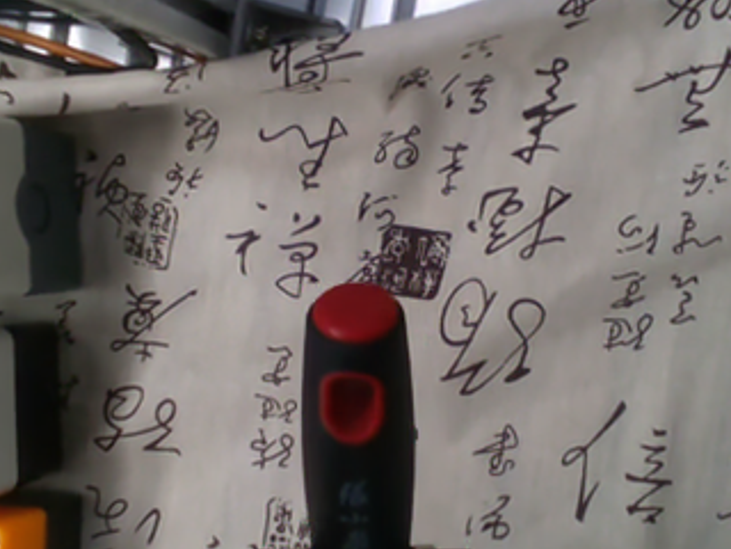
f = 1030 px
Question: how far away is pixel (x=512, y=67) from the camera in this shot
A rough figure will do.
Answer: Around 17 in.

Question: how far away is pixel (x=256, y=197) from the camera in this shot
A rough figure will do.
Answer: Around 18 in.

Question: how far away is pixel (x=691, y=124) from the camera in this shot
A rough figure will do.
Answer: Around 16 in.

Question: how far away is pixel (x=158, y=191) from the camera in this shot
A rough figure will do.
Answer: Around 18 in.

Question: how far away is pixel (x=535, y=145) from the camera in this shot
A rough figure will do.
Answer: Around 17 in.

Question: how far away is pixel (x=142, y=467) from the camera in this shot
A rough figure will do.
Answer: Around 19 in.

